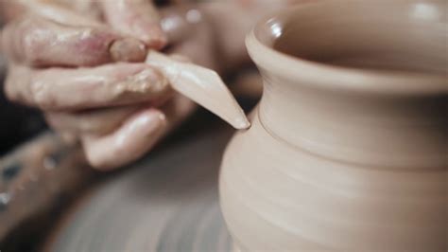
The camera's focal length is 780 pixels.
(1) the clay-smeared tool, width
Solution: About 17mm, judging by the image.
